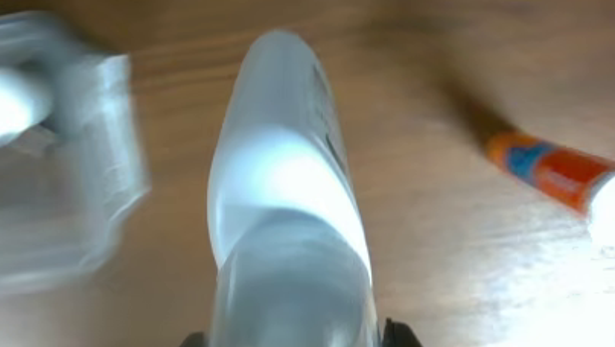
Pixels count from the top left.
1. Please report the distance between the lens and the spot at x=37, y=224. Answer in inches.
roughly 13.2 inches
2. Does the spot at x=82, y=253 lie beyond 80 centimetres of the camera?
no
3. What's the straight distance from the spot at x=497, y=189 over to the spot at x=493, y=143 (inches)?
roughly 1.3 inches
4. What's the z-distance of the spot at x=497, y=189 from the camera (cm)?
roughly 32.7 centimetres
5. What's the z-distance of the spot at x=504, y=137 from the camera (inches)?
roughly 12.0 inches
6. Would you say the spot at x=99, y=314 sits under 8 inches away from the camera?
no
